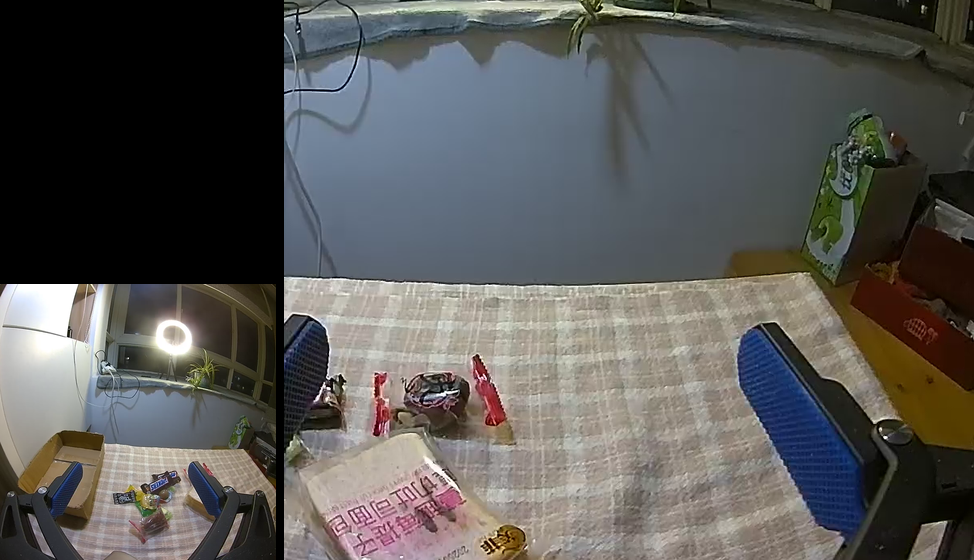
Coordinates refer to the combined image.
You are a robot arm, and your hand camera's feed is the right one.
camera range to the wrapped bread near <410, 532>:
0.210 metres.
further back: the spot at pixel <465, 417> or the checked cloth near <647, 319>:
The checked cloth near <647, 319>.
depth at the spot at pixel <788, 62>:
0.788 metres.
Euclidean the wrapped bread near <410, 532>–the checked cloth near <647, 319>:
0.266 metres.
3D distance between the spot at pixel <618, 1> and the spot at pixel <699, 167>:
0.323 metres.
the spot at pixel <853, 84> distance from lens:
0.840 metres.
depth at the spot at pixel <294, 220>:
0.749 metres.
